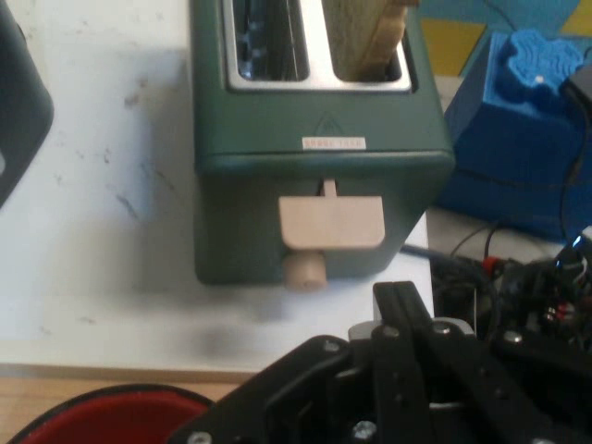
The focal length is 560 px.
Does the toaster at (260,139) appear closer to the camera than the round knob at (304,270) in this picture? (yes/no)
yes

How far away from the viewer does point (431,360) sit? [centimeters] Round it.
13 cm

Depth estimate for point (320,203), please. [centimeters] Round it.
26 cm

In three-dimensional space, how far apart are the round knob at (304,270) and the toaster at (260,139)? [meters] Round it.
0.10 m

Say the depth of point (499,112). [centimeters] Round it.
83 cm

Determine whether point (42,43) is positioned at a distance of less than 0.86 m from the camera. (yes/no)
yes

